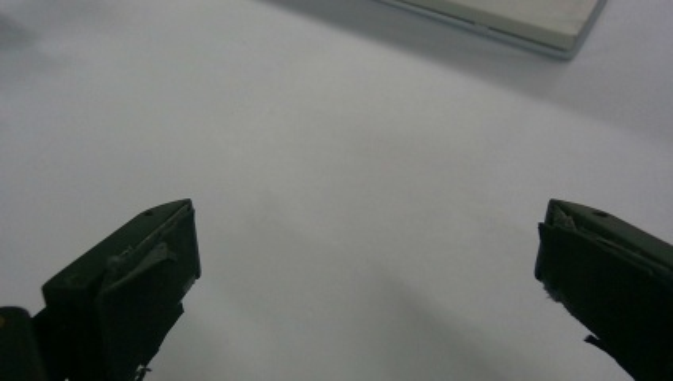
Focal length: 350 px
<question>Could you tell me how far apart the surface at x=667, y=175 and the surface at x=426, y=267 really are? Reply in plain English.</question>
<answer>The vector from the surface at x=667, y=175 to the surface at x=426, y=267 has a length of 5.1 inches.</answer>
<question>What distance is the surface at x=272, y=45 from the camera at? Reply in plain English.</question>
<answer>The surface at x=272, y=45 is at a depth of 9.9 inches.</answer>
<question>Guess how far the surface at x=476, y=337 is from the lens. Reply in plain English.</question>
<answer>The distance between the camera and the surface at x=476, y=337 comes out to 5.3 inches.</answer>
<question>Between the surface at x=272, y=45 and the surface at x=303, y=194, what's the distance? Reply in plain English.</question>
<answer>The surface at x=303, y=194 lies at a distance from the surface at x=272, y=45 of about 5.3 inches.</answer>
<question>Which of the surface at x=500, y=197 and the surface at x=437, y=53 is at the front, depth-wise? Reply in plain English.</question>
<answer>Between the surface at x=500, y=197 and the surface at x=437, y=53, the lens is nearest to the surface at x=500, y=197.</answer>
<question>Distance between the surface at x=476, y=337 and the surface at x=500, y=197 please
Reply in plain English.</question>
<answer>A string stretched from the surface at x=476, y=337 to the surface at x=500, y=197 would measure 2.7 inches.</answer>
